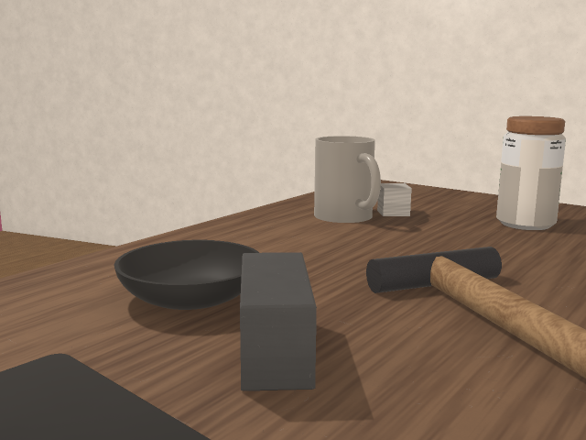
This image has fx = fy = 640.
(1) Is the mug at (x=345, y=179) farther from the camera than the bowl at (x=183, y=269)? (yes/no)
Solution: Yes.
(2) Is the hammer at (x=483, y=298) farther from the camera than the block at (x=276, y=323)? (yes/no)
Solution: Yes.
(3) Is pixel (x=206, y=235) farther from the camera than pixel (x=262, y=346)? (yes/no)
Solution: Yes.
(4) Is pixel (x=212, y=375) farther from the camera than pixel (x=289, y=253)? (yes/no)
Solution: No.
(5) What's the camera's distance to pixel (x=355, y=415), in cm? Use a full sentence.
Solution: Looking through the camera, pixel (x=355, y=415) is about 32.9 centimetres away.
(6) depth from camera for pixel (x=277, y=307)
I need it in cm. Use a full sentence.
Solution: From the look of it, pixel (x=277, y=307) is 34.0 centimetres from the camera.
